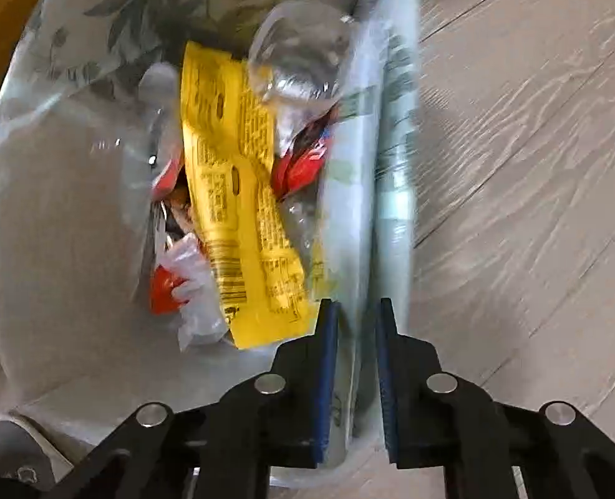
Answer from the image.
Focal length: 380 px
Input: Which sits further from the lens, the grey wood floor seen at 578,112 or the trash bin seen at 48,174? Answer in a sentence.
Output: Between the grey wood floor seen at 578,112 and the trash bin seen at 48,174, the one that lies farther from the camera is the grey wood floor.
Input: Okay, point 269,208 versus point 466,135: which one's closer to the camera? Answer in a sentence.
Output: Between point 269,208 and point 466,135, the lens is nearest to point 269,208.
Input: please estimate depth for the yellow wrapper seen at 241,187
Answer in a sentence.
Output: Looking through the camera, the yellow wrapper seen at 241,187 is about 248 millimetres away.
Input: Straight-line distance, the trash bin seen at 48,174 to the grey wood floor seen at 578,112? Answer in a sentence.
Output: The actual distance between the trash bin seen at 48,174 and the grey wood floor seen at 578,112 is close to 487 millimetres.
